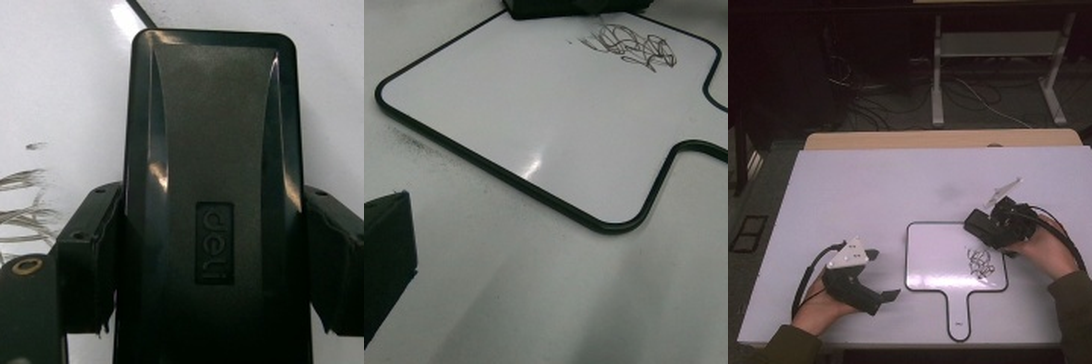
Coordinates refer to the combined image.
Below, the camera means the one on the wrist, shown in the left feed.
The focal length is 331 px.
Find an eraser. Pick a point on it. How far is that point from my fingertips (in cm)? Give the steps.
Where the fingertips would meet: at (198, 201), depth ~ 11.2 cm
Eraser: at (212, 205), depth ~ 7.5 cm
Forward = object depth - fingertip depth = 7.5 - 11.2 = -3.7 cm
Right of the fingertips ~ 0.0 cm
Down from the fingertips ~ -0.1 cm
Straight-line distance = sqrt(forward**2 + right**2 + down**2) = sqrt((-3.7)**2 + 0.0**2 + (-0.1)**2) = 3.7 cm
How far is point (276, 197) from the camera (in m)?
0.076
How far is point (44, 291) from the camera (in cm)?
5.4
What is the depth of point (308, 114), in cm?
13.3
